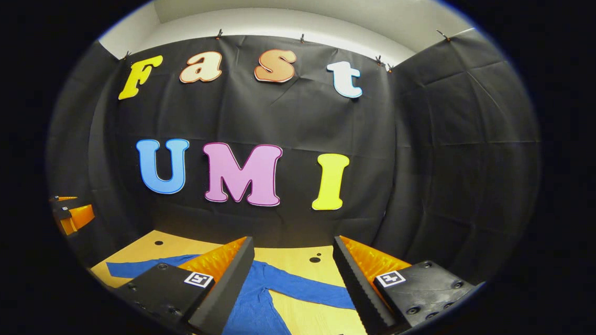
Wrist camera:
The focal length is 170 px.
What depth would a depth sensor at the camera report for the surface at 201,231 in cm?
Approximately 74.3 centimeters.
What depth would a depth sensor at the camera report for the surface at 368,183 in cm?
Approximately 83.3 centimeters.
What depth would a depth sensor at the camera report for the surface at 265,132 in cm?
Approximately 71.1 centimeters.
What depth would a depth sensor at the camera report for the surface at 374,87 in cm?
Approximately 79.6 centimeters.
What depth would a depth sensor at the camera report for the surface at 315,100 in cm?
Approximately 73.3 centimeters.
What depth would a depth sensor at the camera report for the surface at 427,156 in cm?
Approximately 64.8 centimeters.
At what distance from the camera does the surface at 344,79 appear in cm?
That's 74.8 centimeters.
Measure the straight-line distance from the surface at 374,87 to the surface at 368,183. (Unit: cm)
About 62.9 centimeters.
